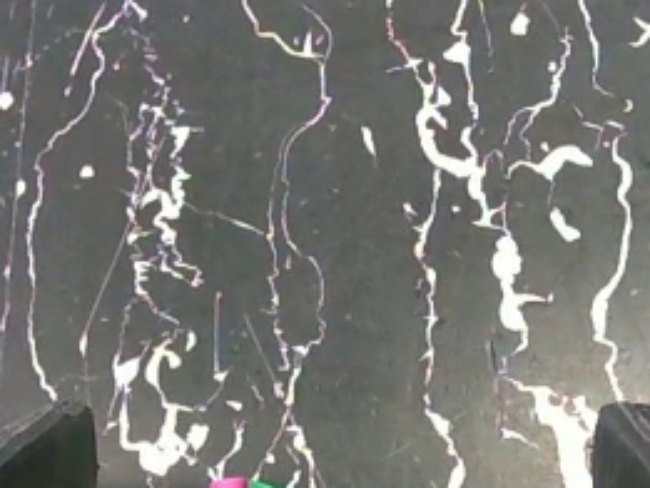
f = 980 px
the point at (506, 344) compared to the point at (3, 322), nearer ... The point at (506, 344)
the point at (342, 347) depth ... 298 mm
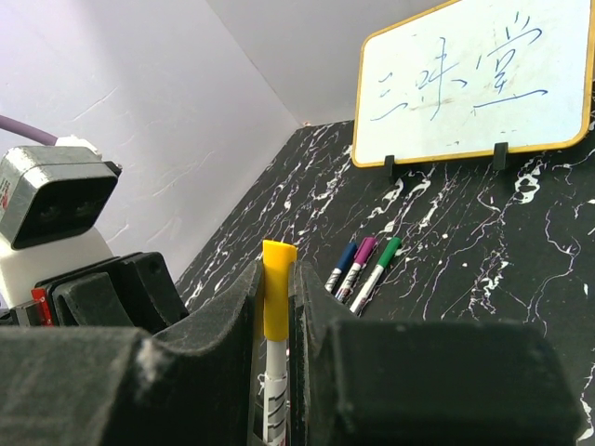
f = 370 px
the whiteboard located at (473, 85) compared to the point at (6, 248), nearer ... The point at (6, 248)
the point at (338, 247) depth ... 509 mm
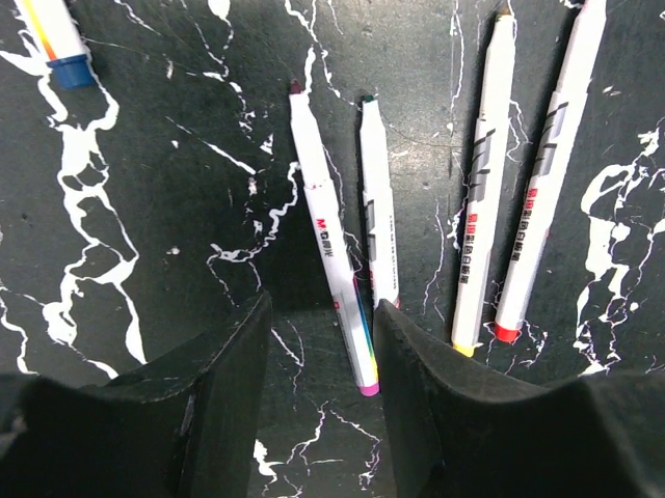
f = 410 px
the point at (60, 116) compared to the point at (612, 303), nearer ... The point at (60, 116)
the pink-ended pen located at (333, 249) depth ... 145 mm
